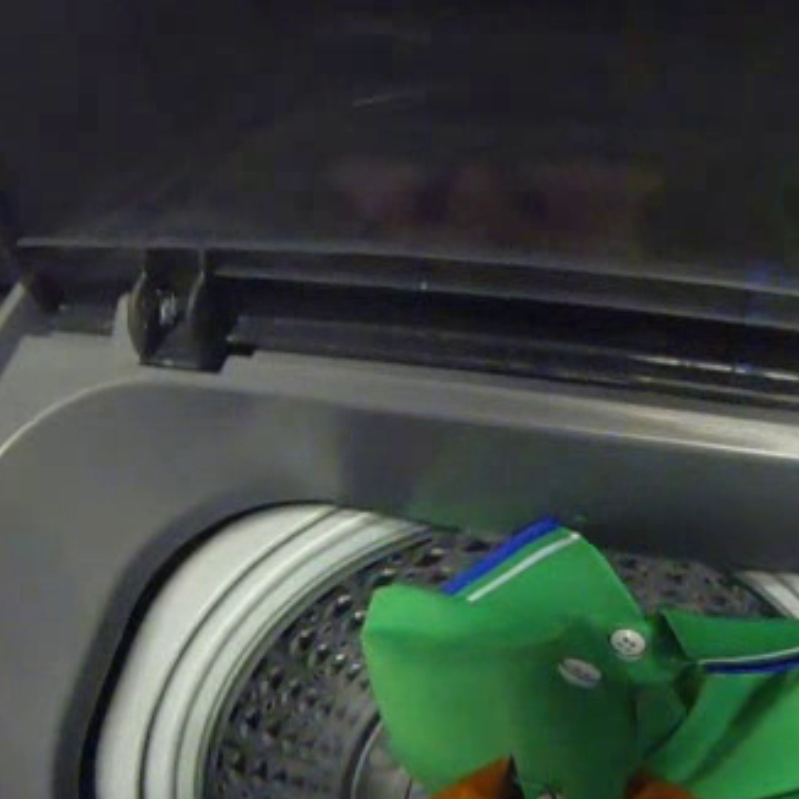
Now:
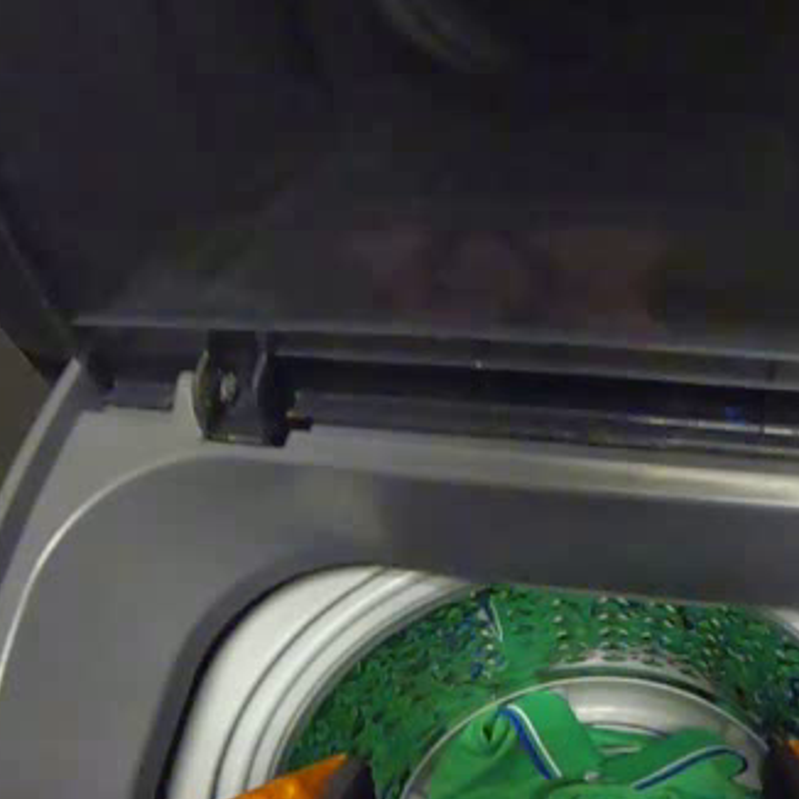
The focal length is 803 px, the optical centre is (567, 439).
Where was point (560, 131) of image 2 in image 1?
[521, 33]
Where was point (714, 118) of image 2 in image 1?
[691, 22]
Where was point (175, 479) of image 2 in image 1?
[116, 407]
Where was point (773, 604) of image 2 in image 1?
[745, 563]
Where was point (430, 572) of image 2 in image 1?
[384, 513]
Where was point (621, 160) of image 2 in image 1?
[587, 66]
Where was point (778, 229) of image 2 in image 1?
[759, 148]
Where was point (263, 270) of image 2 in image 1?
[210, 188]
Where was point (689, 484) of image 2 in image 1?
[660, 426]
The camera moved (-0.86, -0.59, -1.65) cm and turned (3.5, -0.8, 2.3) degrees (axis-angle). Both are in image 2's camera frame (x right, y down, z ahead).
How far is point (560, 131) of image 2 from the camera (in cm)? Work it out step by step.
Same point in image 1: (521, 33)
Lens distortion: too large to triangulate
Estimated depth ≈ 15.6 cm
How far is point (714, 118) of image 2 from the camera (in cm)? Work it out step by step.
Same point in image 1: (691, 22)
Lens distortion: too large to triangulate
Estimated depth ≈ 14.7 cm
